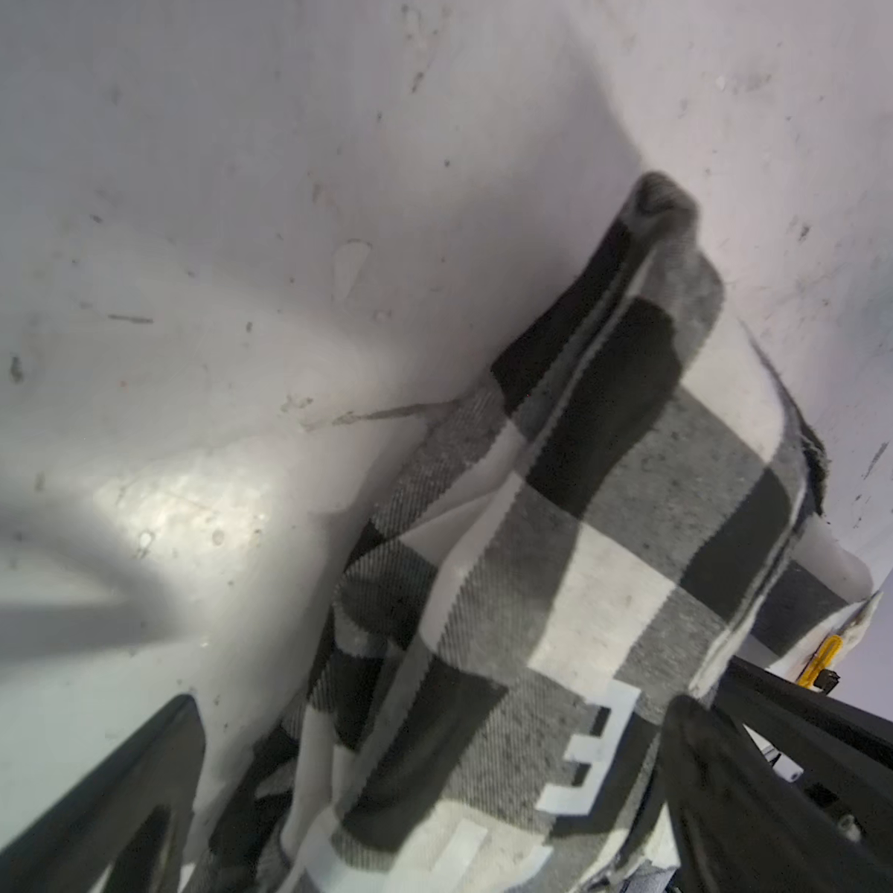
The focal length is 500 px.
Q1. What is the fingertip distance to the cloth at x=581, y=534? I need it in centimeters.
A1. 4.4

